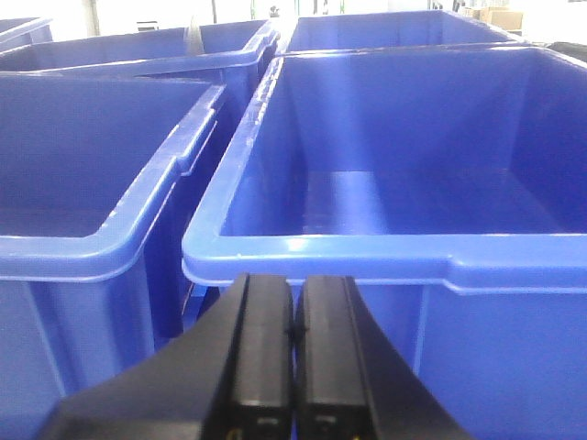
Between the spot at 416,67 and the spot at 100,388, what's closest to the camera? The spot at 100,388
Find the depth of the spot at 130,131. About 54.4 cm
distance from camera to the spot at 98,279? About 21.8 cm
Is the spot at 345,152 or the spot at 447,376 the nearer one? The spot at 447,376
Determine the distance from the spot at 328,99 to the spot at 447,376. About 45.0 cm
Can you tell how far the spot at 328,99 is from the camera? About 61.9 cm
